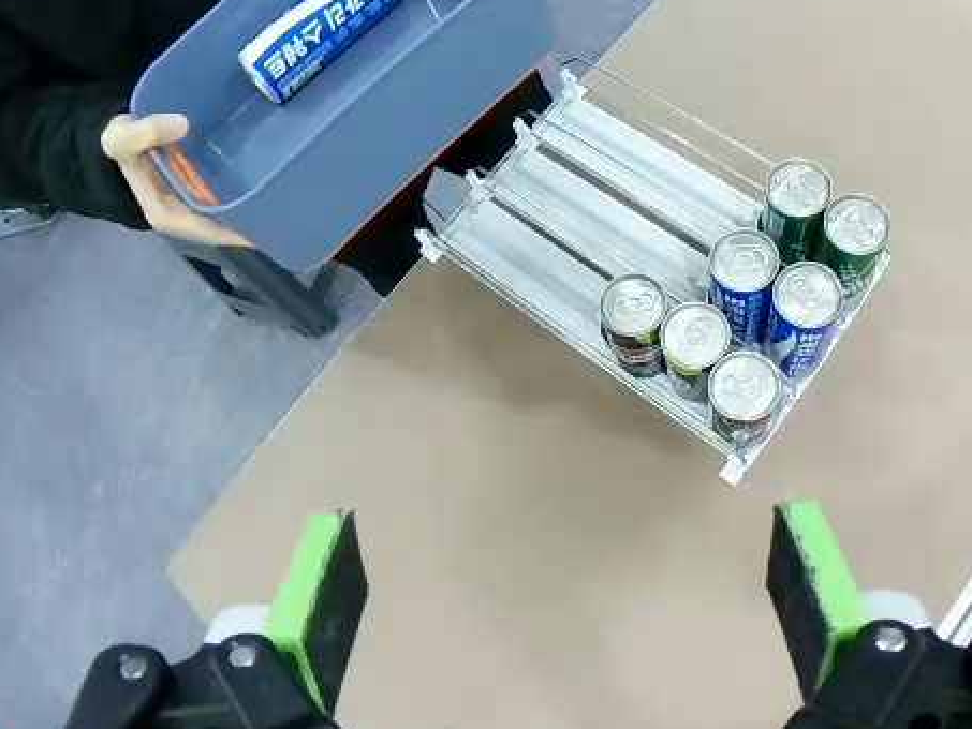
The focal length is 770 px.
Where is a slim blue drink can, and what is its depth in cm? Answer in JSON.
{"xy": [810, 296], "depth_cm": 53.4}
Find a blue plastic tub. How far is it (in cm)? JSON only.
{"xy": [432, 43], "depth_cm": 49.5}
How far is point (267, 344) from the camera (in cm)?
178.5
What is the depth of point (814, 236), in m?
0.587
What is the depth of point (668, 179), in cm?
74.4
